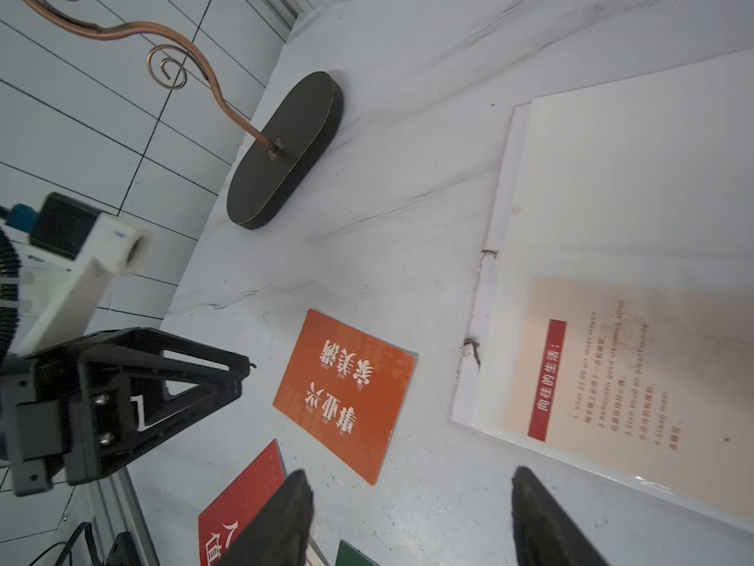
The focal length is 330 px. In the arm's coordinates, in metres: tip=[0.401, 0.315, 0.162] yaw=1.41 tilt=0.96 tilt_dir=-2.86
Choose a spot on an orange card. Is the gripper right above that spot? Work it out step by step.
Orange card: pixel (346, 377)
Going straight down, the gripper lands at: (525, 461)
Gap right in the picture ≈ -0.152 m
Gap up in the picture ≈ 0.058 m
Picture right, in the arm's axes = (cos(yaw), sin(yaw)) = (cos(1.41), sin(1.41)) = (0.160, 0.987)
Picture up, in the arm's axes = (-sin(yaw), cos(yaw)) = (-0.987, 0.160)
Move = gap right × picture right + gap up × picture up = -0.152 × (0.160, 0.987) + 0.058 × (-0.987, 0.160) = (-0.082, -0.141) m
Goal = tip + move = (0.401, 0.315) + (-0.082, -0.141) = (0.319, 0.174) m
Length of the move = √((-0.082)² + (-0.141)²) = 0.163 m
Lined up (within 0.02 m)? 0.163 ≥ 0.02, so no
